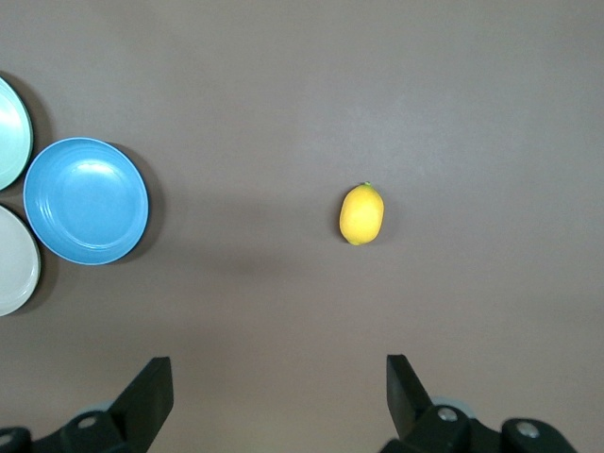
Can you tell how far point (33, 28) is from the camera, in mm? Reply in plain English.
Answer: It's roughly 557 mm from the lens.
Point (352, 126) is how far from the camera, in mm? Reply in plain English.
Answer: I'd say 555 mm.
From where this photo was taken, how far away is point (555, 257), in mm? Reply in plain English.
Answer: Roughly 570 mm.
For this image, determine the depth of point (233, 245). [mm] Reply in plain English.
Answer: 596 mm.
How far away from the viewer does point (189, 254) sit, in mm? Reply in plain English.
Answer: It's about 602 mm away.
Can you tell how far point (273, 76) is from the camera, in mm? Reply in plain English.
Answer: Approximately 550 mm.
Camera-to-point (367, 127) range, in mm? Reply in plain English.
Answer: 555 mm.
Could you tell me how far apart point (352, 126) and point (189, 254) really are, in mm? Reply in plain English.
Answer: It's about 332 mm.
